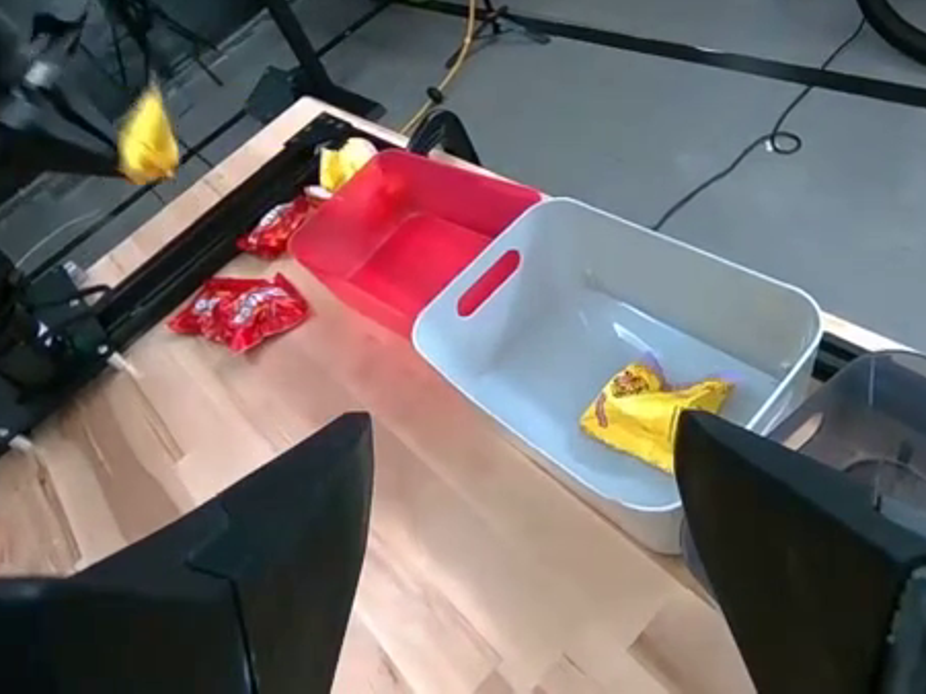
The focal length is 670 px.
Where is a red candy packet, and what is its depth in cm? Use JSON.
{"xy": [263, 241], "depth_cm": 64.0}
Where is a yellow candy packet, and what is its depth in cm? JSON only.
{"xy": [629, 417], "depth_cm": 37.4}
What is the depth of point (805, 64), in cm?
181.2
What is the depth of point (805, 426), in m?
0.296
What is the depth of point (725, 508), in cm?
8.8
